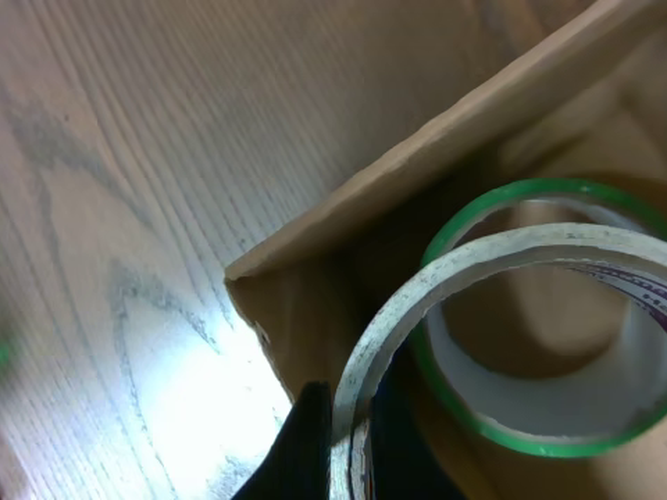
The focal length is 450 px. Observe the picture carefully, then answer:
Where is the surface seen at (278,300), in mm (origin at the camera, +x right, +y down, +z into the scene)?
(-15, 14, 126)

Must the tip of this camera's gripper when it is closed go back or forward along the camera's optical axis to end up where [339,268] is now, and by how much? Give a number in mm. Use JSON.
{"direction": "forward", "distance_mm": 107}

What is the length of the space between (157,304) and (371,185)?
0.175m

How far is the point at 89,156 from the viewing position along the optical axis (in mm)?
245

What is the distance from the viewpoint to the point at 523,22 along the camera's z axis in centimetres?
17.6

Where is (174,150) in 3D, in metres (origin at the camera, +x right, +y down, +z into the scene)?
(-0.079, -0.050, 0.229)

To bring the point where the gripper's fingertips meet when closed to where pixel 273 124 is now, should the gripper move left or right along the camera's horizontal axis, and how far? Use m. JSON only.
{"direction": "left", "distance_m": 0.033}

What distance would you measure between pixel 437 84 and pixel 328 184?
0.064m

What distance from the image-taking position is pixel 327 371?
0.134 meters

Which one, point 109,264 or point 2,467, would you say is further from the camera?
point 2,467

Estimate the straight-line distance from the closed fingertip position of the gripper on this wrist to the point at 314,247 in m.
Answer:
0.059

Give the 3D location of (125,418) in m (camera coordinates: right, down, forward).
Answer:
(-0.114, 0.093, 0.254)

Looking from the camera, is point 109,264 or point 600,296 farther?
point 109,264

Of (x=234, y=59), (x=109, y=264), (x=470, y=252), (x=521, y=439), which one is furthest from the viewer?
(x=109, y=264)

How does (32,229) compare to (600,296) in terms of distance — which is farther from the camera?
(32,229)

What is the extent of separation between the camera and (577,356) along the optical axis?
18.1 centimetres

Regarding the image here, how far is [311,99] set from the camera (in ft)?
0.672

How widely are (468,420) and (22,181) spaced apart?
26.3 cm

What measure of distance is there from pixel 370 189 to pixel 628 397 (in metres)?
0.123

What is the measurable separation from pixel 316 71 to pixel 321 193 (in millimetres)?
55

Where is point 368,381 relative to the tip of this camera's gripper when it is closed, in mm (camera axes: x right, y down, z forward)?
(1, -10, -12)

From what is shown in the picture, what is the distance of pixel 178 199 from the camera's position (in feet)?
0.757

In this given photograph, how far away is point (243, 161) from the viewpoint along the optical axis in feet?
0.716

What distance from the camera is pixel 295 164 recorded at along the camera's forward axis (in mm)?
211

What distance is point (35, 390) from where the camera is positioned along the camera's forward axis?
27.2 centimetres

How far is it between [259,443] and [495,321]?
5.24 inches

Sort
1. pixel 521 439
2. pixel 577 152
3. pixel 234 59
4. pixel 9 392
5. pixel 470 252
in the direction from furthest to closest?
pixel 9 392, pixel 234 59, pixel 577 152, pixel 521 439, pixel 470 252
